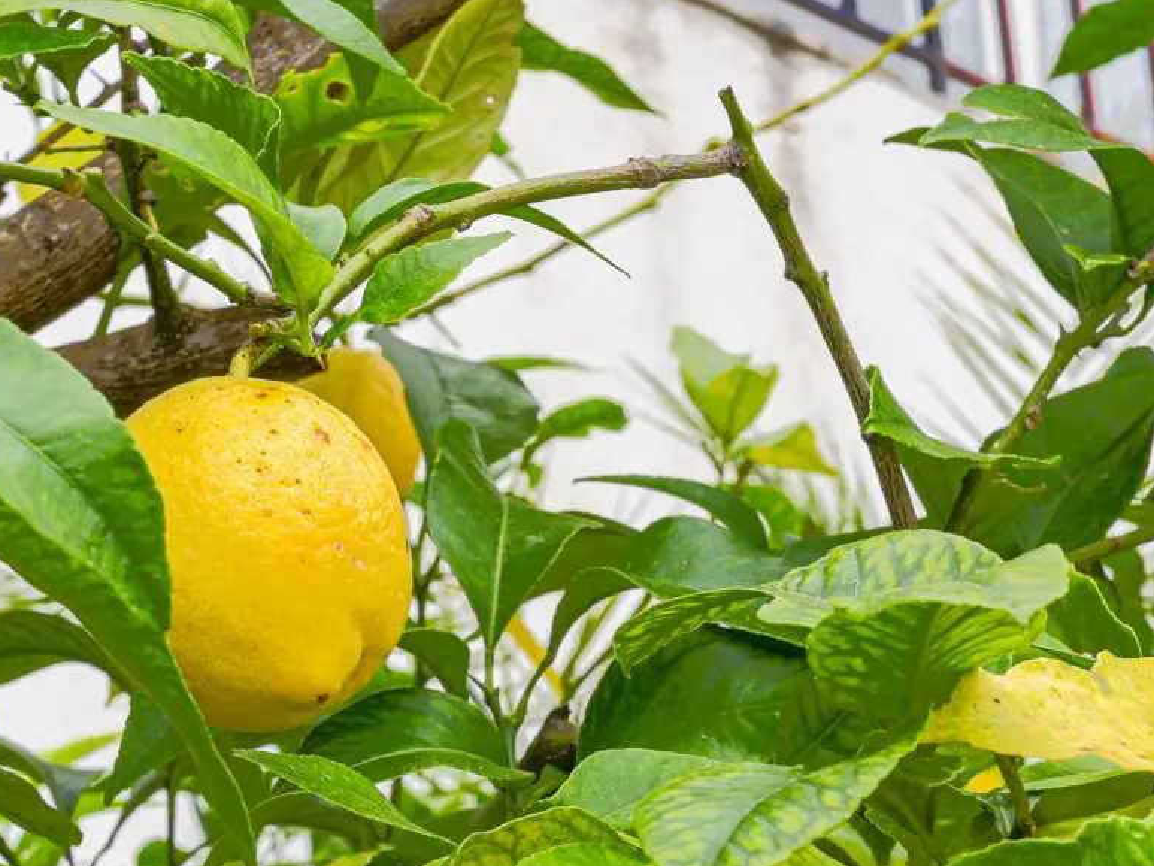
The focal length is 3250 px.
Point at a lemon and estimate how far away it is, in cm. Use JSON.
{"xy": [273, 548], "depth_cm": 75.8}
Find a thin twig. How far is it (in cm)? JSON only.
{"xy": [820, 311], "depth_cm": 80.0}
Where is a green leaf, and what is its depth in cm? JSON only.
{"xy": [0, 536], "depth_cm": 58.3}
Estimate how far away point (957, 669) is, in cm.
65.7
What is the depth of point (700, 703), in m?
0.783
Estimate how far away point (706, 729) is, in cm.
77.6
